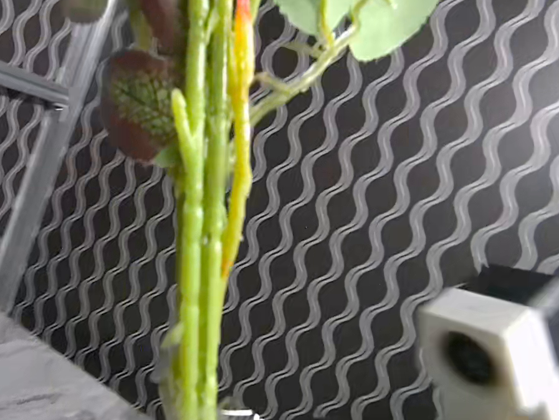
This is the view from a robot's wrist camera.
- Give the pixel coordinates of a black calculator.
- No black calculator visible.
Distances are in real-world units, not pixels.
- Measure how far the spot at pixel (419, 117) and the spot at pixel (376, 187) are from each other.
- 10.0 centimeters.
